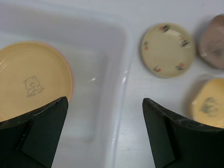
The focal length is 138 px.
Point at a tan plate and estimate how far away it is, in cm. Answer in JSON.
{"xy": [31, 80], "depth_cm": 32.2}
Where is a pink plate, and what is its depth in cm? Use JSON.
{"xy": [70, 75], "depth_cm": 32.0}
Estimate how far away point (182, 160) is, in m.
0.071
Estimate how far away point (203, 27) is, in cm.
42.3
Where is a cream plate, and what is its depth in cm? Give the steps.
Pixel: (168, 50)
Endpoints: (148, 31), (187, 69)
Apparent size = √((187 − 148)² + (69 − 31)²) = 54 px
Actual size ≈ 15.6 cm
Distance = focal length × actual size ÷ apparent size = 138 × 15.6 ÷ 54 = 39.9 cm
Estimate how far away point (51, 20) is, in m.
0.300
